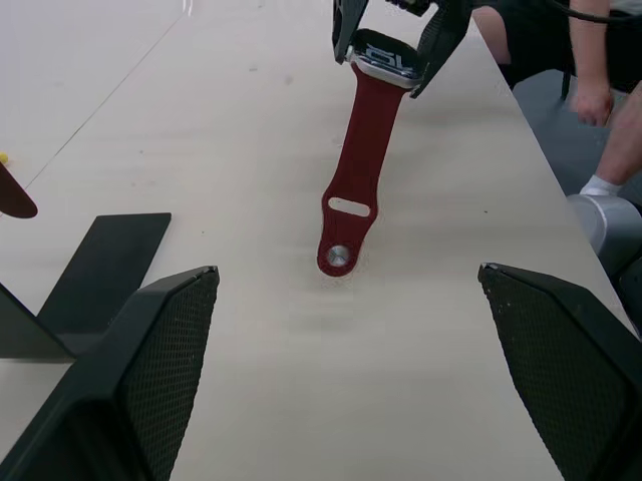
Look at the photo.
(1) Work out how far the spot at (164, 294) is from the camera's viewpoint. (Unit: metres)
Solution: 0.08 m.
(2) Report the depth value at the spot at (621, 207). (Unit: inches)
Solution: 15 in.
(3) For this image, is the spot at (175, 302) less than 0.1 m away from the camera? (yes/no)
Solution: Yes.
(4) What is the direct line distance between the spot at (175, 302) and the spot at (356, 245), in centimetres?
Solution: 13 cm.
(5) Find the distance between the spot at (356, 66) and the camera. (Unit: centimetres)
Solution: 19 cm.
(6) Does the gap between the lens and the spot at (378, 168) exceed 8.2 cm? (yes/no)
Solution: Yes.
